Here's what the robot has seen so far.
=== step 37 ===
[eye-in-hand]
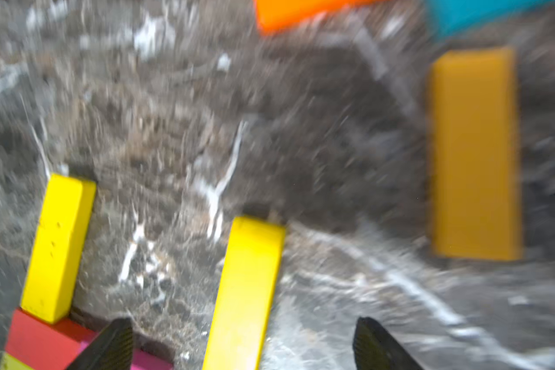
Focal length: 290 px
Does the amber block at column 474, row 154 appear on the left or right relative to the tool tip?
right

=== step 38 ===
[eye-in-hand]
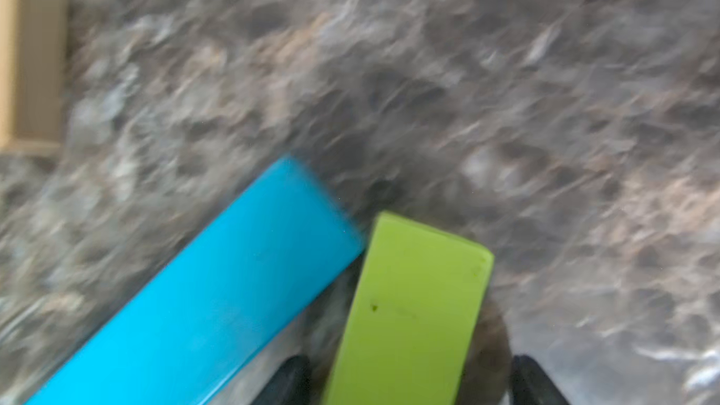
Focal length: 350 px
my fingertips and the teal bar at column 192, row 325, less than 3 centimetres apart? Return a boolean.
false

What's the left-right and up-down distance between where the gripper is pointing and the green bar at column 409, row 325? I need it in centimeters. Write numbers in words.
left zero centimetres, up two centimetres

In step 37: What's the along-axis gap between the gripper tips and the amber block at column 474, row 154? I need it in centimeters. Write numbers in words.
six centimetres

